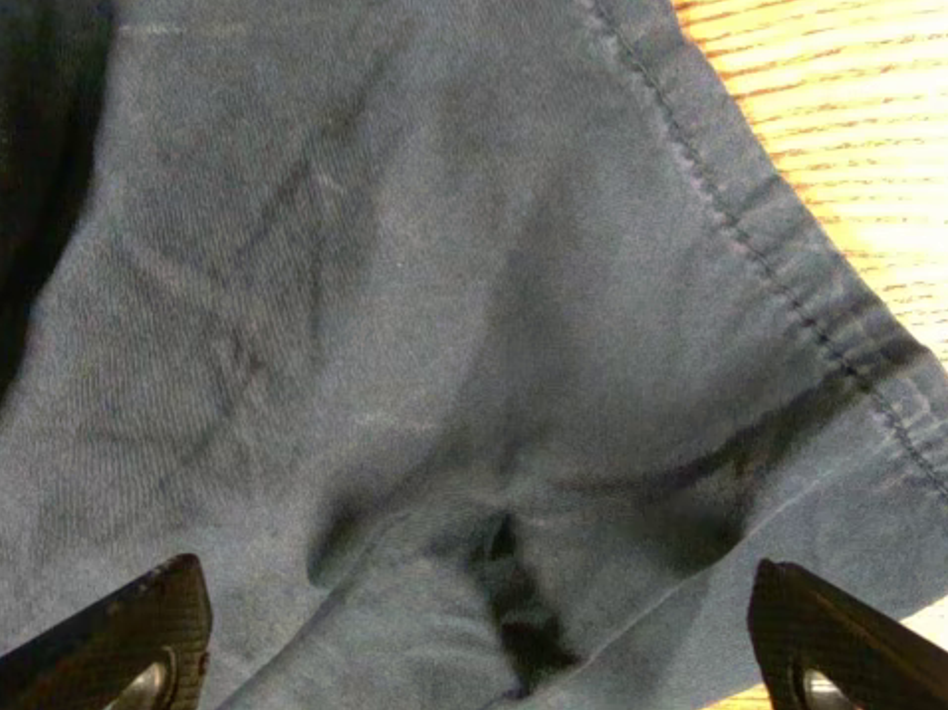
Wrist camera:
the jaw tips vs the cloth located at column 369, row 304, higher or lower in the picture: lower
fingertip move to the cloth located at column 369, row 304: left: 2 cm; up: 3 cm; forward: 3 cm
